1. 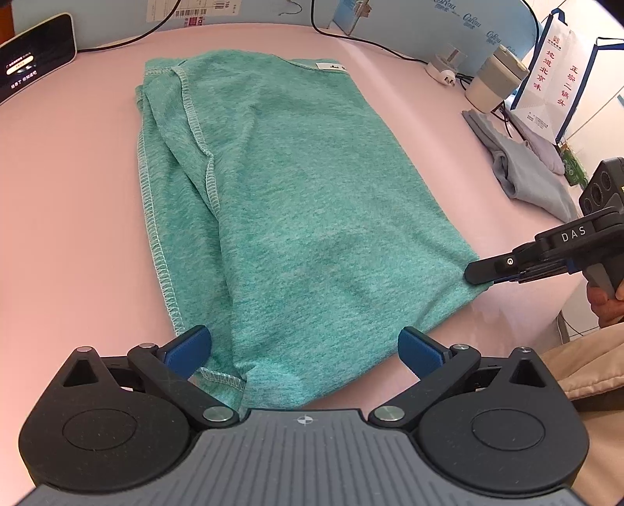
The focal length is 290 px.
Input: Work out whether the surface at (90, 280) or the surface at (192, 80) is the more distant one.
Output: the surface at (192, 80)
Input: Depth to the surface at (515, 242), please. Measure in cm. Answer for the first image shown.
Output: approx. 29.6 centimeters
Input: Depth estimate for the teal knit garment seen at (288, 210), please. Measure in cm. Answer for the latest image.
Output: approx. 18.2 centimeters
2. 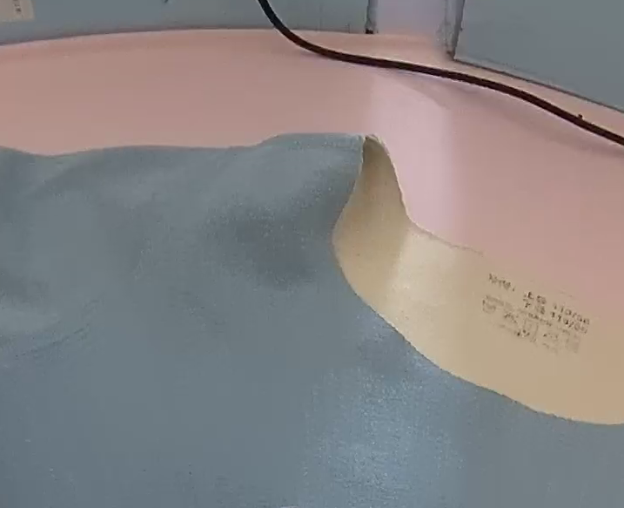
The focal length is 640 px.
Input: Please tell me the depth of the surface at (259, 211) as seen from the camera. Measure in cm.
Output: approx. 20.5 centimeters
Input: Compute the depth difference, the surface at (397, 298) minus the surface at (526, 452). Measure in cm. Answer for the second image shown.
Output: approx. 3.5 centimeters
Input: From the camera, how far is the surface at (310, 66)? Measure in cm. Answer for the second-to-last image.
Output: approx. 26.0 centimeters
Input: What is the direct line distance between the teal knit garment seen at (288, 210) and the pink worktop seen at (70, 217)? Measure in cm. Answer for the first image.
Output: approx. 15.1 centimeters
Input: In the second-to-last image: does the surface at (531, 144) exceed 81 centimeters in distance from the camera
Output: nope
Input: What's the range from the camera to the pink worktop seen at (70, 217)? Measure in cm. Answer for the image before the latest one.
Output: approx. 14.9 centimeters
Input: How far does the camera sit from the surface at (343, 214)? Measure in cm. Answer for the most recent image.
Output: approx. 21.7 centimeters
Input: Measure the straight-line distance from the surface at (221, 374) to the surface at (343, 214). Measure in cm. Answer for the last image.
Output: approx. 6.9 centimeters
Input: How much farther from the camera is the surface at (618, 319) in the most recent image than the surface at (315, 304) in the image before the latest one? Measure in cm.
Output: 5.1 centimeters
